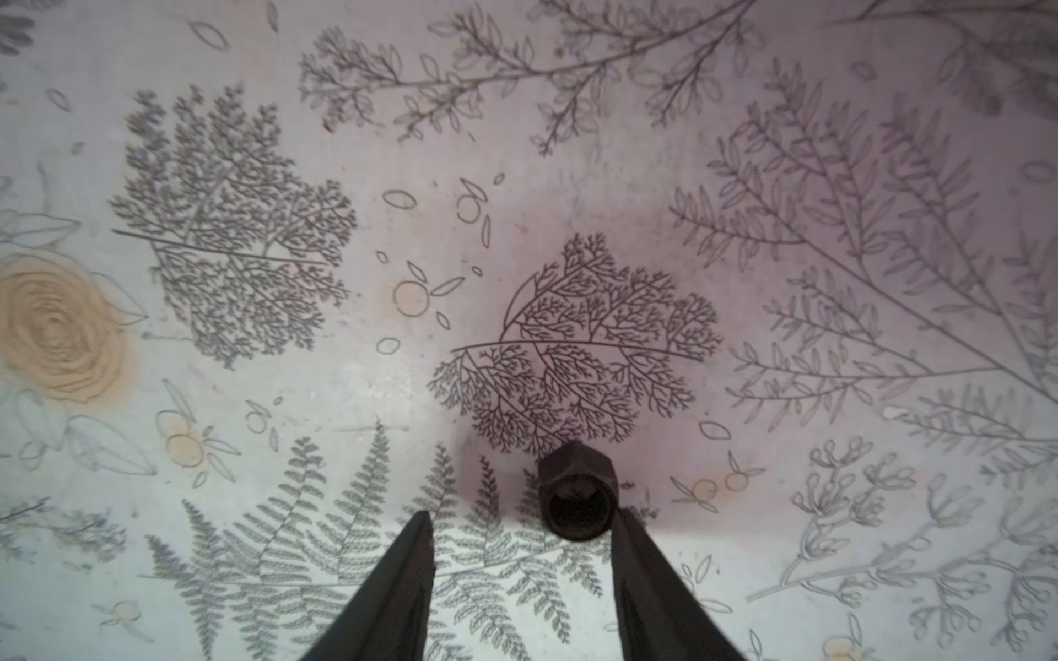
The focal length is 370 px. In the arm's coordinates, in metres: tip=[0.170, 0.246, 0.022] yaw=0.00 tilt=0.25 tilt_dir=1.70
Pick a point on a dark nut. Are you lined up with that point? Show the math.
Dark nut: pixel (578, 478)
Going straight down, the gripper lands at: (527, 495)
Error right in the image ~ 0.013 m
Error up in the image ~ 0.014 m
Image right, in the arm's axes = (cos(yaw), sin(yaw)) = (cos(0.00), sin(0.00)) = (1.000, 0.000)
Image up, in the arm's axes = (-sin(yaw), cos(yaw)) = (0.000, 1.000)
Move = error right * image right + error up * image up = 0.013 * (1.000, 0.000) + 0.014 * (0.000, 1.000) = (0.013, 0.014) m
New position = tip + move = (0.170, 0.246) + (0.013, 0.014) = (0.183, 0.260) m
Distance to move = sqrt(0.013**2 + 0.014**2) = 0.019 m
Lined up (within 0.02 m)? 0.019 < 0.02, so yes
